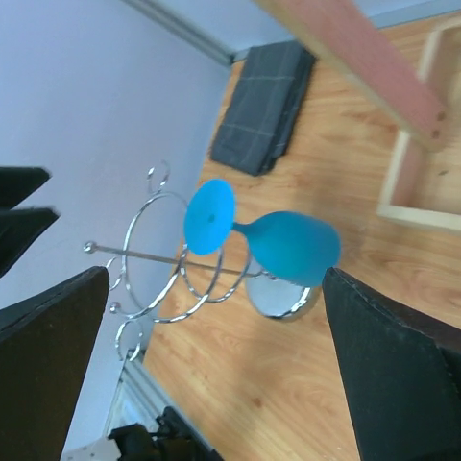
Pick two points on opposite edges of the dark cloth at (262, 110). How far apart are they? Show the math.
Real span ≈ 23.4 cm
Opposite edges: (240, 169), (289, 42)
Apparent span = √((289 − 240)² + (169 − 42)²) = 136 px
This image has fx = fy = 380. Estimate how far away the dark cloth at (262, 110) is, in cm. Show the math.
Distance = focal length × real span / apparent span = 380 × 23.4 / 136 = 65.4 cm
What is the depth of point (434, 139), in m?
0.42
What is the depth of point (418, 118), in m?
0.39
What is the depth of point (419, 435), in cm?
7.6
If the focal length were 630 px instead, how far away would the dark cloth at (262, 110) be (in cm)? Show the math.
Distance = focal length × real span / apparent span = 630 × 23.4 / 136 = 108.4 cm
